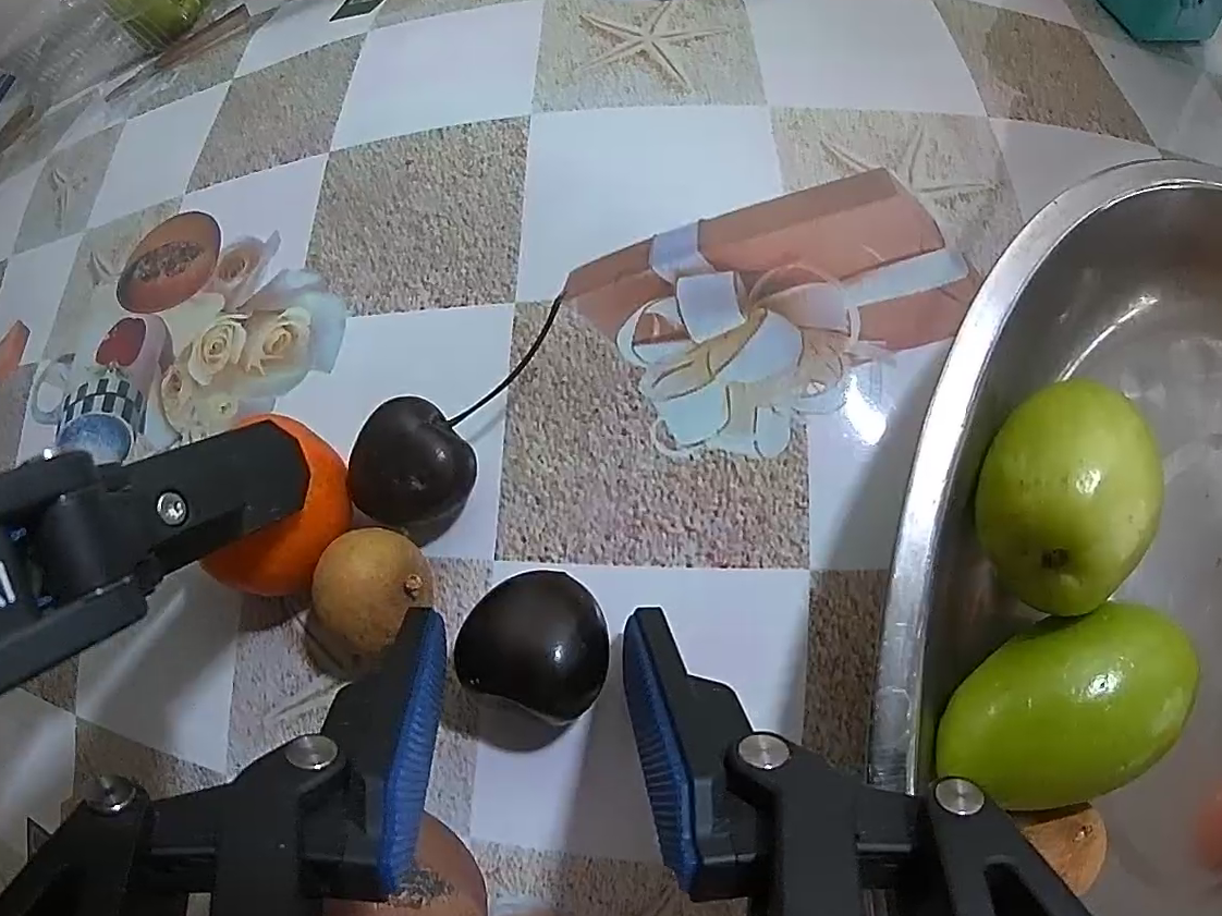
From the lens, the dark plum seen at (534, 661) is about 4.5 in away.
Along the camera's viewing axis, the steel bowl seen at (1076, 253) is 3.9 in out.
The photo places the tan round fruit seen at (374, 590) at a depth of 5.0 in.
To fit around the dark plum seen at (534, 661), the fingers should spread 1.1 in.
